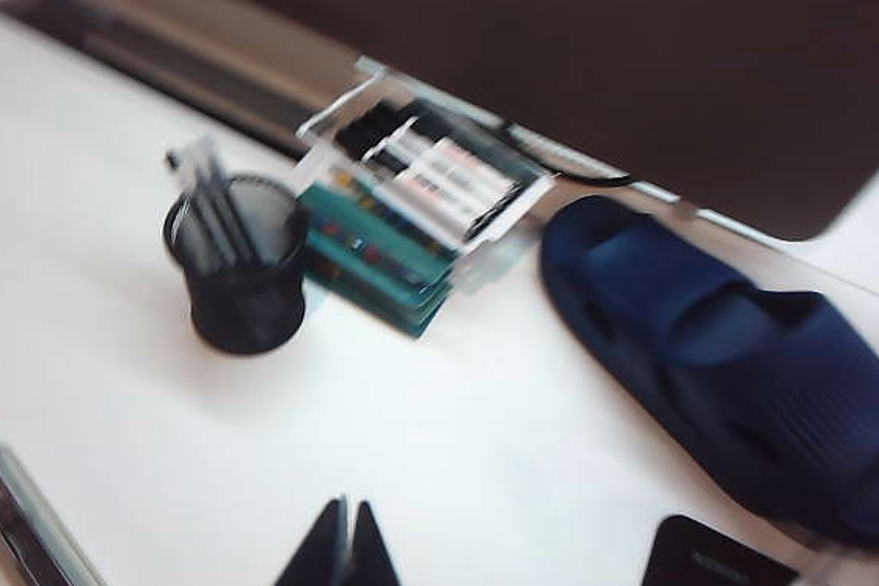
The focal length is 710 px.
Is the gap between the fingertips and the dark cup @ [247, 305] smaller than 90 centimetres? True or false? true
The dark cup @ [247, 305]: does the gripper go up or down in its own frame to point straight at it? down
